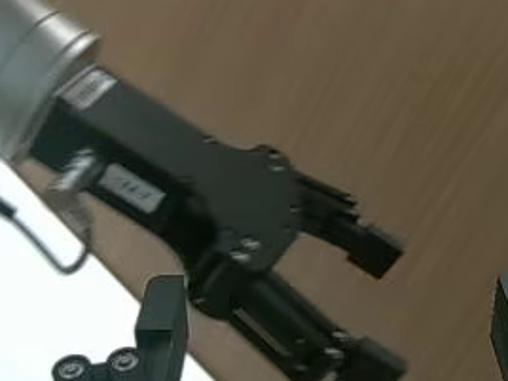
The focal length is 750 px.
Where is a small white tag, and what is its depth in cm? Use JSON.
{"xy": [120, 181], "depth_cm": 25.8}
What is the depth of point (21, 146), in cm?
25.5
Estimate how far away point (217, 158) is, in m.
0.283
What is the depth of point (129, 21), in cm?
64.2
